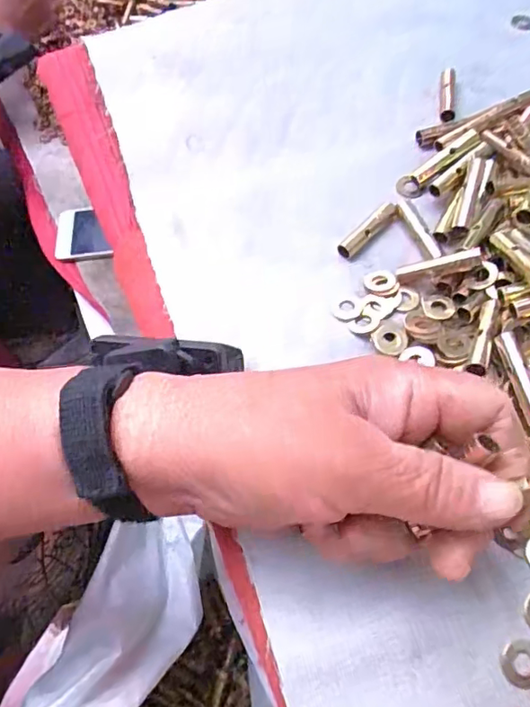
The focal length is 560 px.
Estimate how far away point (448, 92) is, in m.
0.365
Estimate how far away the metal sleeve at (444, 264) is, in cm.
29.4
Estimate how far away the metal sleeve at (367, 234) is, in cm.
31.5
